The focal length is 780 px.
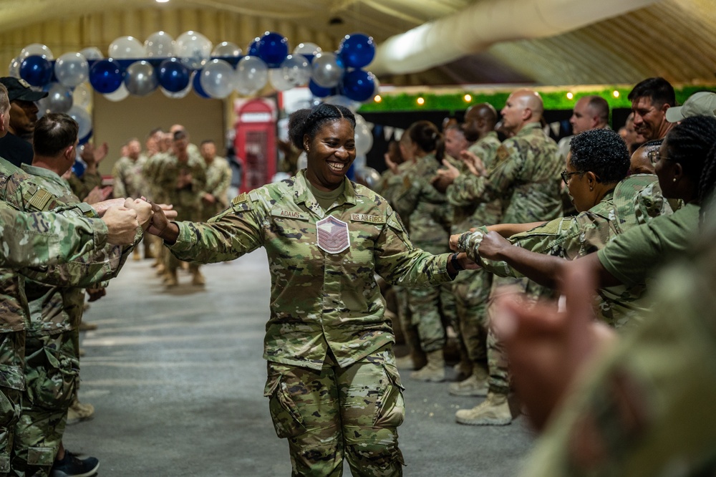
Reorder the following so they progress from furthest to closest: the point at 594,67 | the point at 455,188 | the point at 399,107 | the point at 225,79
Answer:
the point at 594,67 > the point at 399,107 > the point at 225,79 > the point at 455,188

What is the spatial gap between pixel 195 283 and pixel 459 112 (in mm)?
4891

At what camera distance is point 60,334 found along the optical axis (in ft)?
12.1

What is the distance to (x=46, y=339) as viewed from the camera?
11.9 feet

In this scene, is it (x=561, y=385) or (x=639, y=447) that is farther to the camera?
(x=561, y=385)

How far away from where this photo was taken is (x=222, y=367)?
646 cm

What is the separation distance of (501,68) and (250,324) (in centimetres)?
1149

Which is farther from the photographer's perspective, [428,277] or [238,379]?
[238,379]

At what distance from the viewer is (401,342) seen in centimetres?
741

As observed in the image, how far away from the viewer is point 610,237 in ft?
8.93

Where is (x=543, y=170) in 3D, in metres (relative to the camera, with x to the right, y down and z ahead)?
(1.19, -0.44, 4.99)

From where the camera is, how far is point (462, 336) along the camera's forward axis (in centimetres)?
590

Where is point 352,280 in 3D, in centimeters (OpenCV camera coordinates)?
(-2, 16, 302)

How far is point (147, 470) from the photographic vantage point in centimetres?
415

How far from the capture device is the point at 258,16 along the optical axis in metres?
21.6

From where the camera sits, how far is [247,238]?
3047mm

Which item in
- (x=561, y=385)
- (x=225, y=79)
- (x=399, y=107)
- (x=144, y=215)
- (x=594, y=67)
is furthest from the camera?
(x=594, y=67)

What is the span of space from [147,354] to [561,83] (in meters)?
11.5

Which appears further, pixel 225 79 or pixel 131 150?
pixel 131 150

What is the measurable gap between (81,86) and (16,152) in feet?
17.6

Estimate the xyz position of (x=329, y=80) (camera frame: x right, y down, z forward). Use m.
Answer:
(-0.31, -1.73, 8.52)

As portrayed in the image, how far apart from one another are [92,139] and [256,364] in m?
18.0

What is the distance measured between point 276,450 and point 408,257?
6.13 ft
